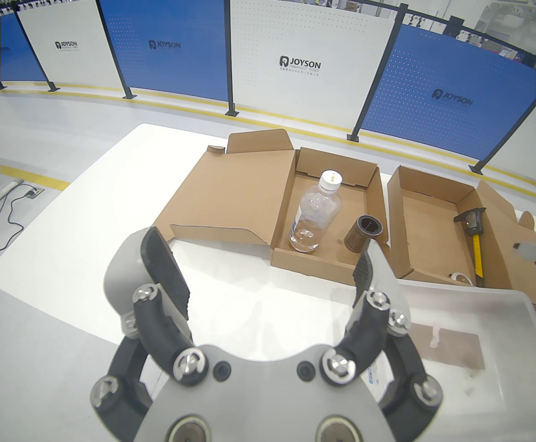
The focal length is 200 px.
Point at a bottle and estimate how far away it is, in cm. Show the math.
Position in the image: (319, 207)
Endpoints: (300, 201), (332, 220)
Span in the image = sqrt((332 - 300)^2 + (220 - 201)^2) = 37 px
Physical span: about 6.2 cm
Depth = focal length * physical span / span in the image = 200 * 6.2 / 37 = 33.5 cm
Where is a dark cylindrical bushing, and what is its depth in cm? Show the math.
Position in the image: (367, 226)
Endpoints: (347, 248), (376, 219)
Span in the image = sqrt((376 - 347)^2 + (248 - 219)^2) = 41 px
Physical span: about 8.2 cm
Depth = focal length * physical span / span in the image = 200 * 8.2 / 41 = 40.0 cm
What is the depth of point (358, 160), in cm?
50.4
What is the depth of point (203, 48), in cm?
195.4
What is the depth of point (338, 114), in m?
2.11
